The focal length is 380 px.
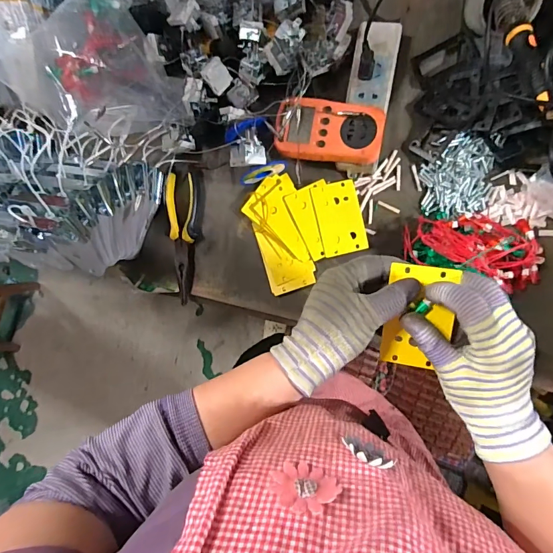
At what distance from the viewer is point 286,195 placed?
514 mm

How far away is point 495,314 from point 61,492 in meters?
0.352

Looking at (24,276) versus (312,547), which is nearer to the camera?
(312,547)

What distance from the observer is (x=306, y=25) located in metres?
0.505

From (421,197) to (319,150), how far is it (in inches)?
5.98

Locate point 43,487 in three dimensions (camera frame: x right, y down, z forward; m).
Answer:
(-0.174, 0.158, 0.286)

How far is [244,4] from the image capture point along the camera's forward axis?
496 millimetres

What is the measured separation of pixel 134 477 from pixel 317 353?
17.1cm

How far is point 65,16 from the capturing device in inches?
19.43

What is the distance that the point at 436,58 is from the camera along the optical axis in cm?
49.4

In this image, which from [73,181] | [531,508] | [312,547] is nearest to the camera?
[312,547]

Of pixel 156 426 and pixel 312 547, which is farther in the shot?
pixel 156 426

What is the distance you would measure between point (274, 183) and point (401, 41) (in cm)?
23.8

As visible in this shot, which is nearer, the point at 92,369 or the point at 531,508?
the point at 531,508

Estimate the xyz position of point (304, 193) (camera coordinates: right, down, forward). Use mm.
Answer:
(38, -111, 512)

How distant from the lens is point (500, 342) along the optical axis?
288mm

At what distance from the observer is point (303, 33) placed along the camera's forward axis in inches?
19.49

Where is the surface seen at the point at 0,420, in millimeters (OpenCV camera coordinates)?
(-1037, 542, 1439)

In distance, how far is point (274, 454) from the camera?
254mm

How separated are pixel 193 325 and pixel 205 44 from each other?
98.6 centimetres

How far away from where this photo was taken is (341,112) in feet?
1.464

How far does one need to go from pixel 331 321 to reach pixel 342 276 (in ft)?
0.152

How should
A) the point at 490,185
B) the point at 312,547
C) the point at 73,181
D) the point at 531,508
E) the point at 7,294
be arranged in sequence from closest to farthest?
1. the point at 312,547
2. the point at 531,508
3. the point at 73,181
4. the point at 490,185
5. the point at 7,294
